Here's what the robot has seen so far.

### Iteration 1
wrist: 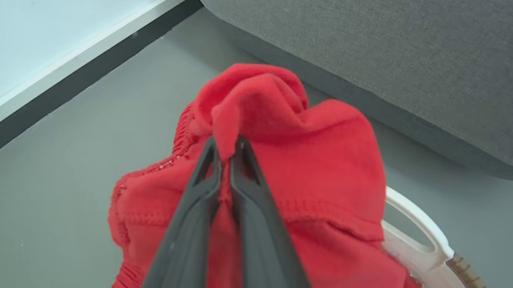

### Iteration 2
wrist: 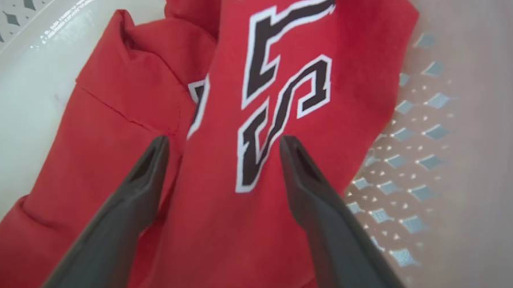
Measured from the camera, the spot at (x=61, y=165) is 13.3 cm away.
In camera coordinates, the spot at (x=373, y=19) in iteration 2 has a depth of 11.5 cm.
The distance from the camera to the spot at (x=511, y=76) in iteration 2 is 9.6 cm.
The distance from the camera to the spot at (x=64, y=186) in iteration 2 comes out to 13.2 cm.
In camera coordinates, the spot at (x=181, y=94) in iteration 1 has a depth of 45.5 cm.
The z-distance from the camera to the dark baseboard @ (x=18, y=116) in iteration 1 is 36.8 cm.
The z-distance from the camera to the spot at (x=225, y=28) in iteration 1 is 42.3 cm.
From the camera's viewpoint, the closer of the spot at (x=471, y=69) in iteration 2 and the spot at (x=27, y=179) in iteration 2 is the spot at (x=471, y=69) in iteration 2.
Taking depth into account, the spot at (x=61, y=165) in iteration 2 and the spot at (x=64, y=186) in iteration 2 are 1.1 cm apart.
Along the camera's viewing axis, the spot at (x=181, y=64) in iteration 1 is 48.9 cm out.
